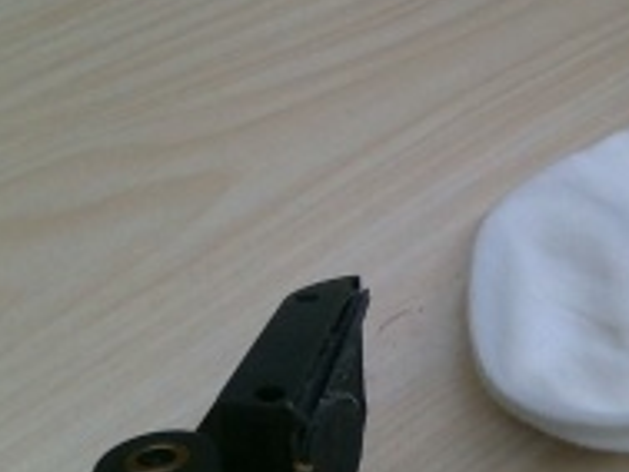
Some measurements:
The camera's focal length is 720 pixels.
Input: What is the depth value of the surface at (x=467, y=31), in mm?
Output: 229 mm
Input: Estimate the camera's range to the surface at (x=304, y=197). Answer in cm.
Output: 19.1 cm
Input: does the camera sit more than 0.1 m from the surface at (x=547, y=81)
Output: Yes
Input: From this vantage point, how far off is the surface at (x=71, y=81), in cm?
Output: 22.0 cm
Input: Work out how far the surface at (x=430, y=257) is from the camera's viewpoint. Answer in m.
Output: 0.177 m
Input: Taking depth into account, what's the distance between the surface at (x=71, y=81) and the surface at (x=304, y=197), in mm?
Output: 76 mm
